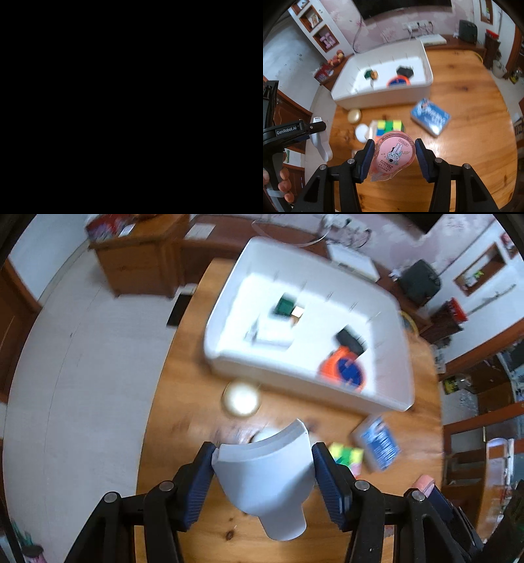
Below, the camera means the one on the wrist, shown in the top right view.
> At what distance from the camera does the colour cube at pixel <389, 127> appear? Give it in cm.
~20.7 centimeters
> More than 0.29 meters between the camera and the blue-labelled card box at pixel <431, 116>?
nope
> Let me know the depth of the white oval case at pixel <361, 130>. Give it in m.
~0.261 meters
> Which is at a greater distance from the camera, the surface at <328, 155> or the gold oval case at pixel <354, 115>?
the gold oval case at pixel <354, 115>
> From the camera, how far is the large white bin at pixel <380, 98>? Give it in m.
~0.252 meters
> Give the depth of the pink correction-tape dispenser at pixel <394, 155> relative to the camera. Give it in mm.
~108 millimeters
